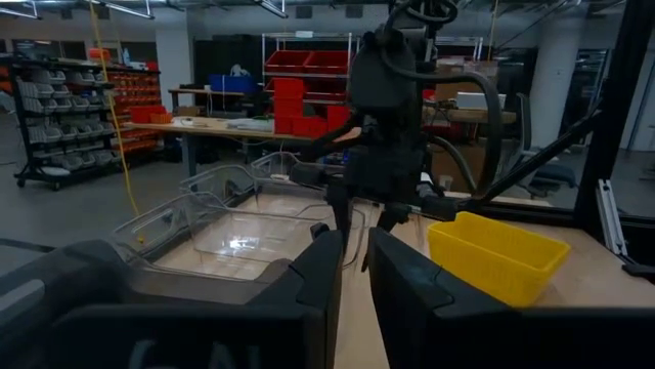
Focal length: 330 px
[request] Judge whether the point at (224, 195) lies more than 2 metres away from the camera. Write 1 for yes and 0 for no.
[reply] 0
[request] nearer the camera? the point at (131, 50) or the point at (211, 132)
[reply] point at (211, 132)
[request] For the log: distance between the point at (412, 170) and the point at (216, 46) in m? Number only.
[reply] 5.39
